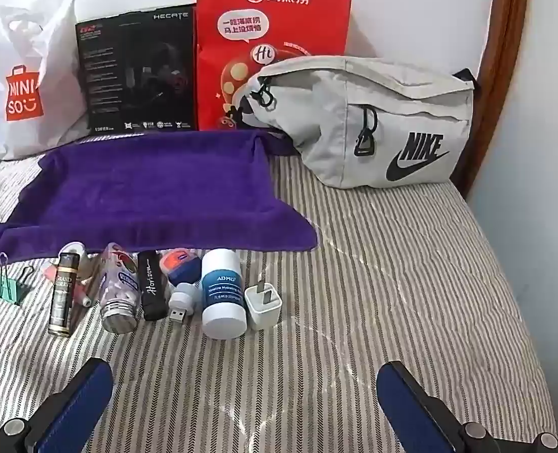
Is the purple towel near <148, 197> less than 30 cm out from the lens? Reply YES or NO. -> NO
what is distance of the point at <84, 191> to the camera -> 36.9 cm
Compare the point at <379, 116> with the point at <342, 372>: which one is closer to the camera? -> the point at <342, 372>
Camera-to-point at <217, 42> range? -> 40.6 cm
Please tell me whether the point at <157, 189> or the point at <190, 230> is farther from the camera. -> the point at <157, 189>
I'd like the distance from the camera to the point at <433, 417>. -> 6.6 cm
